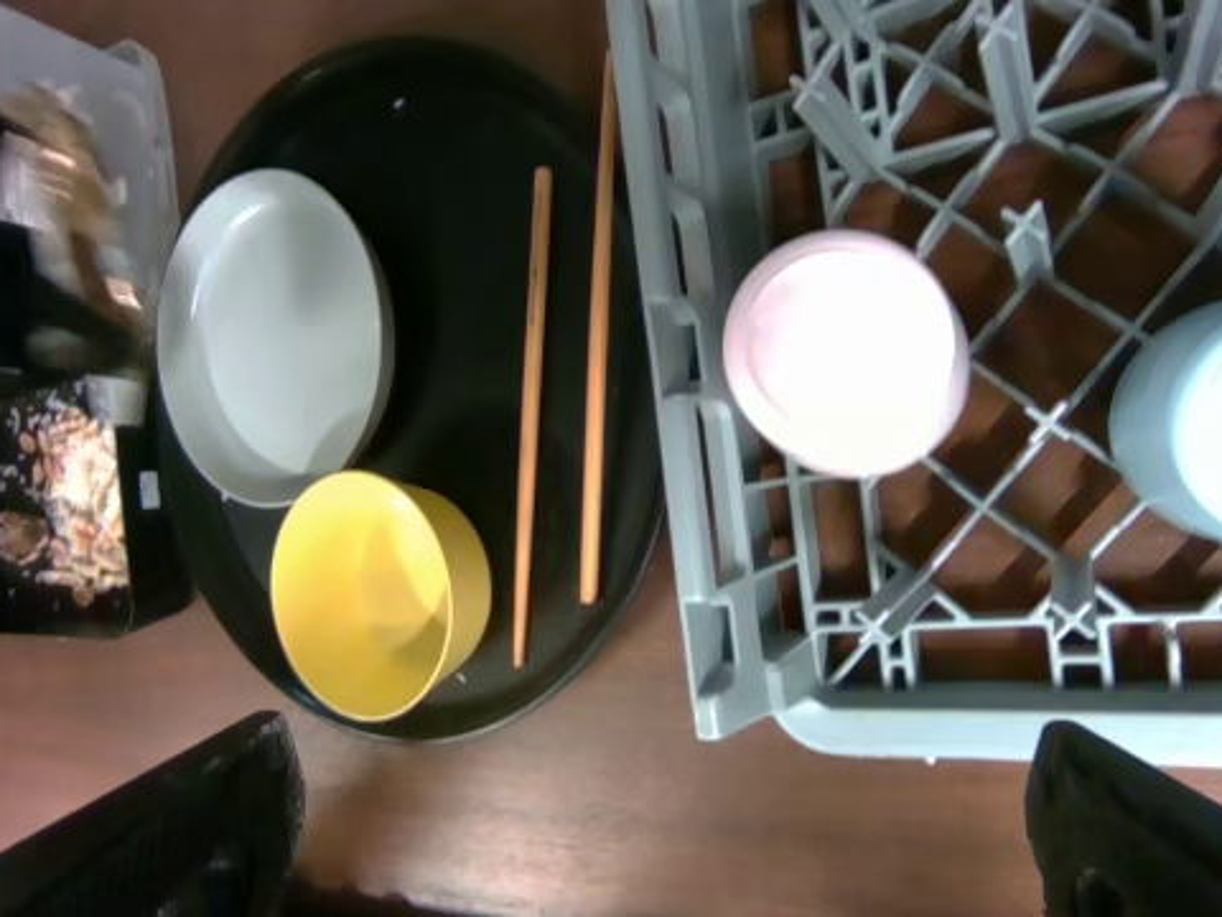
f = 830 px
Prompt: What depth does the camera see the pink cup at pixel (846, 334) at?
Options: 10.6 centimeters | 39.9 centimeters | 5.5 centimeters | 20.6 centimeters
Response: 20.6 centimeters

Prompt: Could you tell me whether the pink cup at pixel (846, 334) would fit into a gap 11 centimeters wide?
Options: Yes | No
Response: Yes

